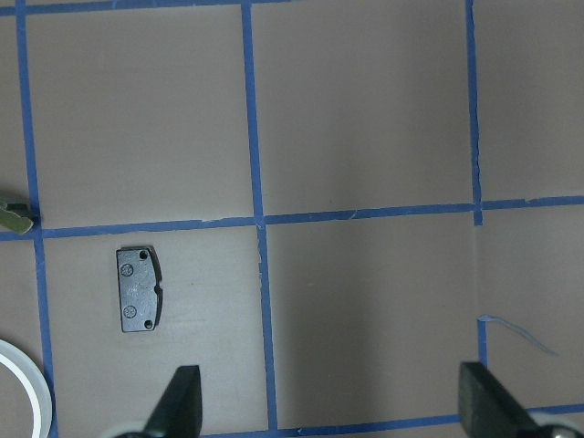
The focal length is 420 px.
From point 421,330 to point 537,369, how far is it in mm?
142

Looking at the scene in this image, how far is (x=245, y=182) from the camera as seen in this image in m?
0.463

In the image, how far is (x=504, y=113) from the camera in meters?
0.470

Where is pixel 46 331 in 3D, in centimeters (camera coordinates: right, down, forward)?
(-27.0, 12.1, 46.0)

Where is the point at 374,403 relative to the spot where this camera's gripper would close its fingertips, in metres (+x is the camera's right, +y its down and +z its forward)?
(0.078, 0.148, 0.315)

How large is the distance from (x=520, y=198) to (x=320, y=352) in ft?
0.926

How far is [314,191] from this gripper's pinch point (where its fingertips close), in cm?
31.8

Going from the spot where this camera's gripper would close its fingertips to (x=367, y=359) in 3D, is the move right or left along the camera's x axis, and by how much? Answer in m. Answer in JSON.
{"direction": "right", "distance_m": 0.069}

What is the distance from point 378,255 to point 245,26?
0.946ft

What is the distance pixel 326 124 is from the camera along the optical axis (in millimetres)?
464

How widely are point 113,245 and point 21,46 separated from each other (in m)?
0.235

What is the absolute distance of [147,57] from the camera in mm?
455

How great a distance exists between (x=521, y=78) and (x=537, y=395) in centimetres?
35.9

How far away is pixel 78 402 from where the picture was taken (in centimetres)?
46.4

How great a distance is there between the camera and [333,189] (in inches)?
18.35

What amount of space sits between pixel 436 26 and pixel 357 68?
0.099m

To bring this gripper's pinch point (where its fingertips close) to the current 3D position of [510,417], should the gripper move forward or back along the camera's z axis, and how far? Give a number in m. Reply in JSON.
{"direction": "back", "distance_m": 0.049}

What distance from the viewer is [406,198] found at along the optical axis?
46.9cm

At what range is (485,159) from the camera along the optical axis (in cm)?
47.1

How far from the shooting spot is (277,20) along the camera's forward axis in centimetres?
45.8

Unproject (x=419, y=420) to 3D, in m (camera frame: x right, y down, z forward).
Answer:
(0.141, 0.225, 0.477)

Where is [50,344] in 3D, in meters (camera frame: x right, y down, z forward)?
(-0.266, 0.135, 0.461)
